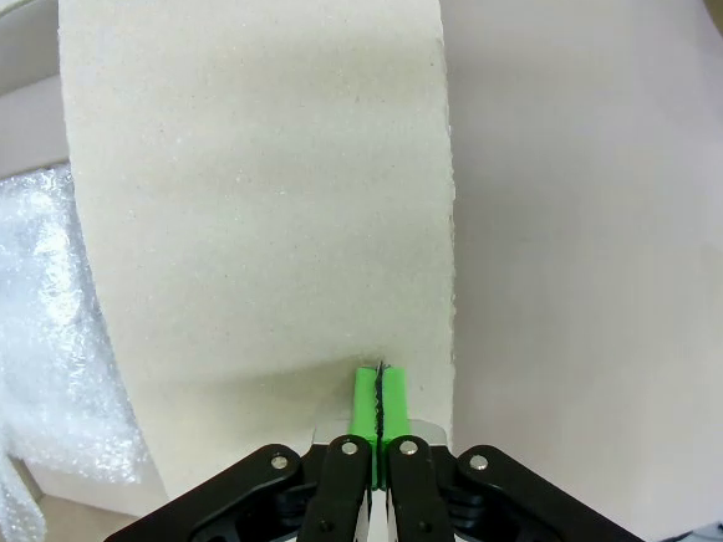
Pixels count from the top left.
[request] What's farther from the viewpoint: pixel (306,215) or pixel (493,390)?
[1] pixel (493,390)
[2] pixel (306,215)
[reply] [1] pixel (493,390)
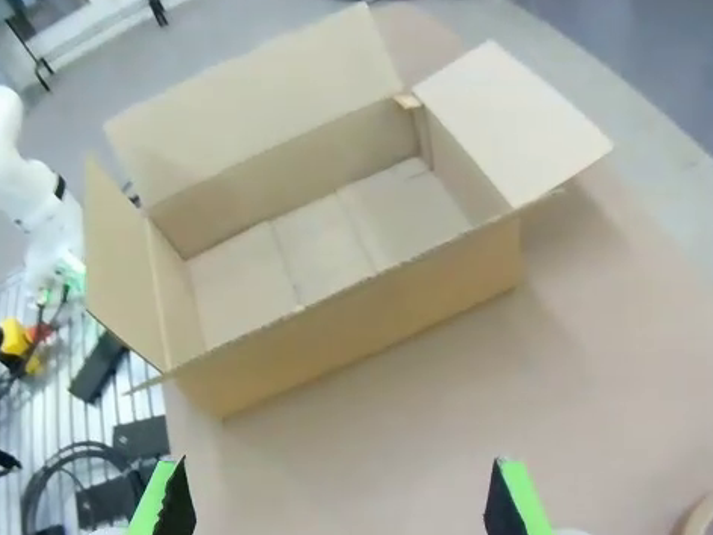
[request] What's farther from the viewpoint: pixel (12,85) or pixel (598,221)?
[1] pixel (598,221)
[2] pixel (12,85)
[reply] [2] pixel (12,85)
